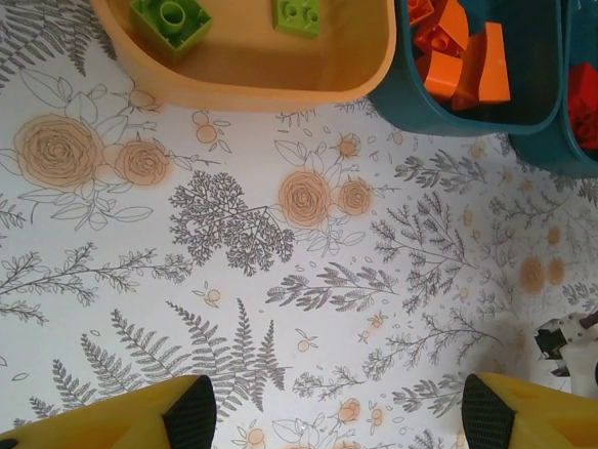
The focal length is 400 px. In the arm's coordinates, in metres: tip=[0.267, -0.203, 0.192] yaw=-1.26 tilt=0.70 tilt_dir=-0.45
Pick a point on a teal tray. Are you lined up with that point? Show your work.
Teal tray: pixel (530, 23)
Spot straight below the gripper: (193, 312)
Gap right in the image ≈ 0.257 m
Gap up in the image ≈ 0.226 m
Image right, in the arm's axes = (cos(yaw), sin(yaw)) = (cos(-1.26), sin(-1.26)) = (0.306, -0.952)
Image up, in the arm's axes = (-sin(yaw), cos(yaw)) = (0.952, 0.306)
Move = gap right × image right + gap up × image up = 0.257 × (0.306, -0.952) + 0.226 × (0.952, 0.306) = (0.294, -0.176) m
New position = tip + move = (0.267, -0.203) + (0.294, -0.176) = (0.561, -0.379) m
Length of the move = √(0.294² + (-0.176)²) = 0.343 m
Lined up (within 0.02 m)? 0.343 ≥ 0.02, so no
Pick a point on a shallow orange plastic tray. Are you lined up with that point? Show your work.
Shallow orange plastic tray: pixel (249, 67)
Spot straight below the gripper: (193, 312)
Gap right in the image ≈ 0.033 m
Gap up in the image ≈ 0.158 m
Image right, in the arm's axes = (cos(yaw), sin(yaw)) = (cos(-1.26), sin(-1.26)) = (0.306, -0.952)
Image up, in the arm's axes = (-sin(yaw), cos(yaw)) = (0.952, 0.306)
Move = gap right × image right + gap up × image up = 0.033 × (0.306, -0.952) + 0.158 × (0.952, 0.306) = (0.161, 0.017) m
New position = tip + move = (0.267, -0.203) + (0.161, 0.017) = (0.428, -0.186) m
Length of the move = √(0.161² + 0.017²) = 0.162 m
Lined up (within 0.02 m)? 0.162 ≥ 0.02, so no
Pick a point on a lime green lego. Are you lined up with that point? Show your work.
Lime green lego: pixel (294, 15)
Spot straight below the gripper: (193, 312)
Gap right in the image ≈ 0.060 m
Gap up in the image ≈ 0.195 m
Image right, in the arm's axes = (cos(yaw), sin(yaw)) = (cos(-1.26), sin(-1.26)) = (0.306, -0.952)
Image up, in the arm's axes = (-sin(yaw), cos(yaw)) = (0.952, 0.306)
Move = gap right × image right + gap up × image up = 0.060 × (0.306, -0.952) + 0.195 × (0.952, 0.306) = (0.204, 0.003) m
New position = tip + move = (0.267, -0.203) + (0.204, 0.003) = (0.471, -0.200) m
Length of the move = √(0.204² + 0.003²) = 0.204 m
Lined up (within 0.02 m)? 0.204 ≥ 0.02, so no
